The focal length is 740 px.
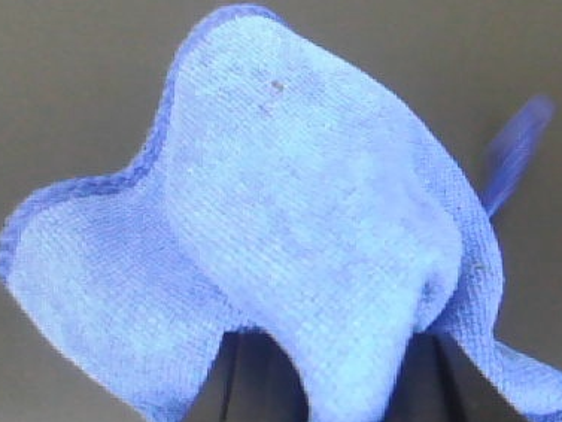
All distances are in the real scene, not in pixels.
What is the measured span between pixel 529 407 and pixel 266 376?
0.156 m

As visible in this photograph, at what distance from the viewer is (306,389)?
94mm

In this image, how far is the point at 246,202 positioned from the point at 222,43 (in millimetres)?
37

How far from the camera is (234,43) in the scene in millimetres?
144

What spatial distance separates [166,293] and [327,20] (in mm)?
179

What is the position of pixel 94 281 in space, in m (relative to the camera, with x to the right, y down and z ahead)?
(-0.035, 0.013, 0.144)

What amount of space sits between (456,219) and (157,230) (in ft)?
0.200

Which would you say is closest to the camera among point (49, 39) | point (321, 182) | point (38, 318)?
point (321, 182)

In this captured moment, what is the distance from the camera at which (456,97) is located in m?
0.266

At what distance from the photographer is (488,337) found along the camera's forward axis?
0.461 ft

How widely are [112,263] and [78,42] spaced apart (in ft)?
0.589

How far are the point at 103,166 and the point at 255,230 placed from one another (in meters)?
0.171

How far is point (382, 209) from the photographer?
0.121 m

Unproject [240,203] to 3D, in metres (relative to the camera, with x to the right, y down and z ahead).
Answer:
(-0.007, -0.001, 0.125)

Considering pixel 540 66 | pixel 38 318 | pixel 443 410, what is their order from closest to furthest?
pixel 443 410 → pixel 38 318 → pixel 540 66

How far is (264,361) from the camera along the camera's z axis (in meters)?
0.101

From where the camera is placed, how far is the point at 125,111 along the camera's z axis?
0.285m

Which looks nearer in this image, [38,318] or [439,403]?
[439,403]

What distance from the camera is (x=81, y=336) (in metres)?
0.156

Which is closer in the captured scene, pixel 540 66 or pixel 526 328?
pixel 526 328

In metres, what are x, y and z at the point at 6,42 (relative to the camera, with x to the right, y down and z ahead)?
(-0.108, -0.067, 0.302)

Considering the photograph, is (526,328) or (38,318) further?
(526,328)

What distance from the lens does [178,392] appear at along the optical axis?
142 mm
